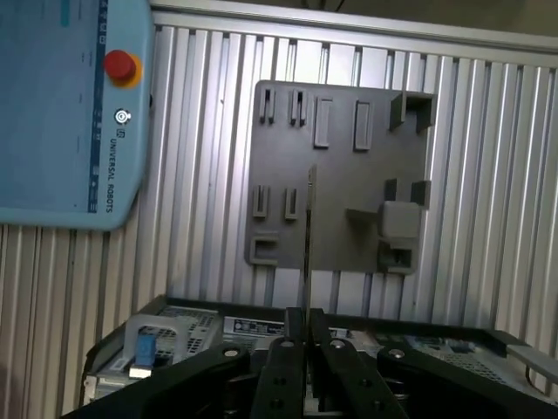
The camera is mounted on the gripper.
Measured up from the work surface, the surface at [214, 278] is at 0.0in.
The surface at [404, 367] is 12.4in above the work surface.
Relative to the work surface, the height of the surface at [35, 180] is 1.3in.
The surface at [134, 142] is 1.5in above the work surface.
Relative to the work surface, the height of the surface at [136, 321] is 5.5in.
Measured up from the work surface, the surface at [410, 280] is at 0.0in.
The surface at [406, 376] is 12.4in above the work surface.
